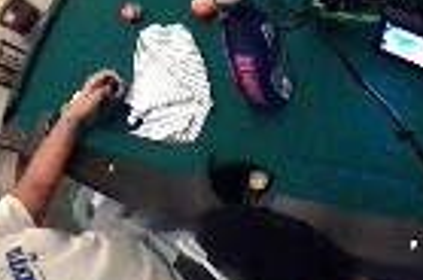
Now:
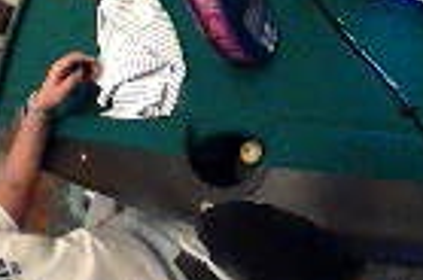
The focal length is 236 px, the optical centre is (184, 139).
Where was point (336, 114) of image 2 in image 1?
[334, 156]
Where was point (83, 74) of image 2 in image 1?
[111, 91]
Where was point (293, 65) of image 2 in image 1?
[303, 112]
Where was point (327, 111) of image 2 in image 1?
[327, 153]
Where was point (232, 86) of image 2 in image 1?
[251, 124]
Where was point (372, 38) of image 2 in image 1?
[372, 95]
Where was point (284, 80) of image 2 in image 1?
[295, 124]
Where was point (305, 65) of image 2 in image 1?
[314, 113]
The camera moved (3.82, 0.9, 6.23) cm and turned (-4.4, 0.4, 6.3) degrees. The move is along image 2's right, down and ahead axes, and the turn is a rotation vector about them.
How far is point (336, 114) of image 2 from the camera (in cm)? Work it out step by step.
Same point in image 1: (334, 156)
Lens distortion: too large to triangulate
Depth ≈ 26.9 cm
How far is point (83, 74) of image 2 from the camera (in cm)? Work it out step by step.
Same point in image 1: (111, 91)
Lens distortion: too large to triangulate
Depth ≈ 47.4 cm
